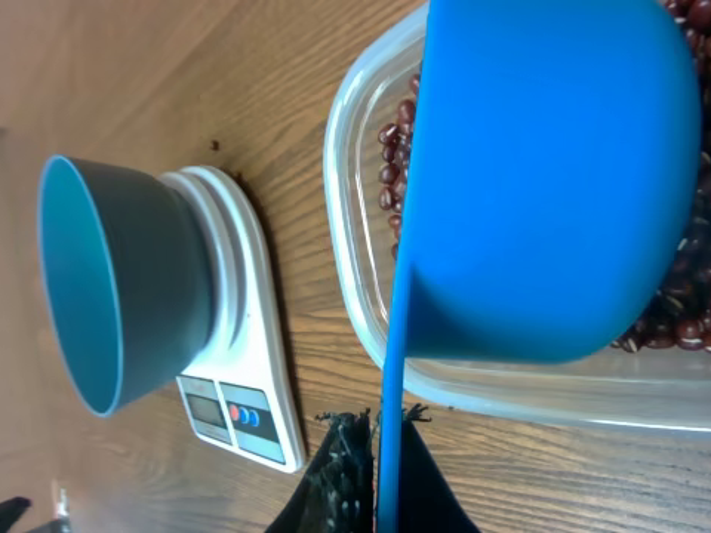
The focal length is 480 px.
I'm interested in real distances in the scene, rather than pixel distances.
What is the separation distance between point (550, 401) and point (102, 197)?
0.808 ft

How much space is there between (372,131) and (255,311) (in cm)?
18.0

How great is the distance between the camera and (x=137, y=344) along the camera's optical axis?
0.875 ft

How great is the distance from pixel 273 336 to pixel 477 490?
0.513 ft

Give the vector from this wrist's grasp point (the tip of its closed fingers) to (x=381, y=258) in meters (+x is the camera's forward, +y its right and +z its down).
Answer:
(0.079, 0.004, -0.037)

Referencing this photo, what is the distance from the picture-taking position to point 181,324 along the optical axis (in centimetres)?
29.0

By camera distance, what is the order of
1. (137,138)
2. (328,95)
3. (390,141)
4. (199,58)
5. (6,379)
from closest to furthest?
(390,141) < (328,95) < (199,58) < (137,138) < (6,379)

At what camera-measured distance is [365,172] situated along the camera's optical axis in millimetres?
171

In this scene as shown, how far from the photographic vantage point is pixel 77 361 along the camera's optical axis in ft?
1.194

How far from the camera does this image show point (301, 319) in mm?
317

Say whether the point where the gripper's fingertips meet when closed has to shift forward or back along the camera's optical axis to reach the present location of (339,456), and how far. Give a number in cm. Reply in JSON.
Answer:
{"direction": "back", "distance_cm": 2.2}

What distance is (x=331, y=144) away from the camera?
16.5 cm

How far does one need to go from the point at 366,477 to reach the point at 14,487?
118.0 cm

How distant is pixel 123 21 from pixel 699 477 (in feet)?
1.816

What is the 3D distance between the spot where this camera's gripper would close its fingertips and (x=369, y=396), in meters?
0.188

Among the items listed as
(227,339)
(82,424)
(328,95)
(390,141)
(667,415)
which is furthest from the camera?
(82,424)

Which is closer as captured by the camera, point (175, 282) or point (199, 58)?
point (175, 282)

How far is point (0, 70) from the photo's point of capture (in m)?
0.699

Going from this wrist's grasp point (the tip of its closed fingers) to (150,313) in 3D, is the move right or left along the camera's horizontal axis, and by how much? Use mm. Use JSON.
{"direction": "left", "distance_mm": 117}

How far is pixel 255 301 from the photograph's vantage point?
0.314 m

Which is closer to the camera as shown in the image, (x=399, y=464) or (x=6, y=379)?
(x=399, y=464)

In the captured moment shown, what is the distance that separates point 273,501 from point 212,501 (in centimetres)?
11.7

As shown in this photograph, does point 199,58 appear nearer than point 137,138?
Yes

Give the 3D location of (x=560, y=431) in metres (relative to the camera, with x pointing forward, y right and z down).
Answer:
(0.194, 0.085, 0.069)

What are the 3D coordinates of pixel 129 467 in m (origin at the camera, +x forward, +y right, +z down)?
(0.640, -0.292, 0.261)

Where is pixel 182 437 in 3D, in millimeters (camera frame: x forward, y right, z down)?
(492, -172, 171)

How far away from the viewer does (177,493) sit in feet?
1.728
